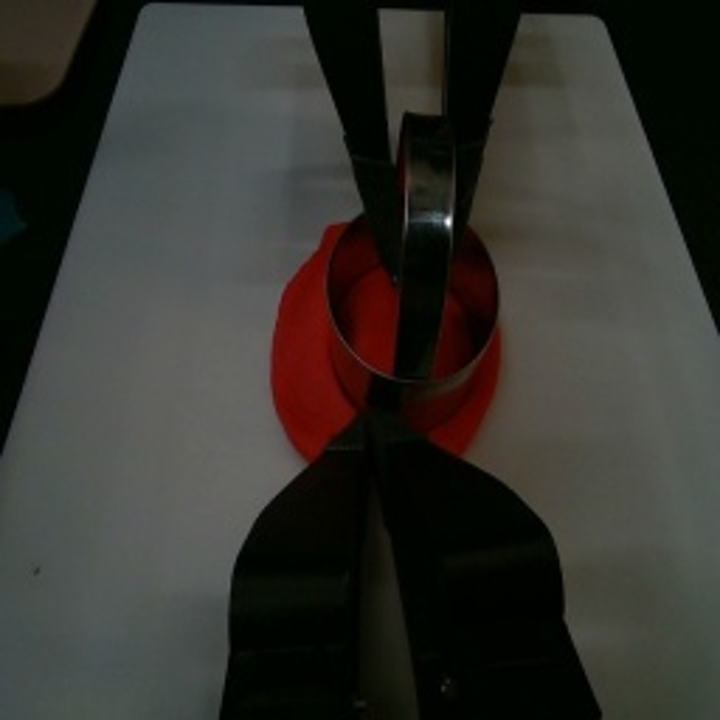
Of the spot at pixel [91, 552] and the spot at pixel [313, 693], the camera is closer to the spot at pixel [313, 693].
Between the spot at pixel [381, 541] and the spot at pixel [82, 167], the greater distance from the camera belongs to the spot at pixel [82, 167].
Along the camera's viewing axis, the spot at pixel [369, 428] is thirteen centimetres out.
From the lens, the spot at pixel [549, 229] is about nineteen centimetres away.
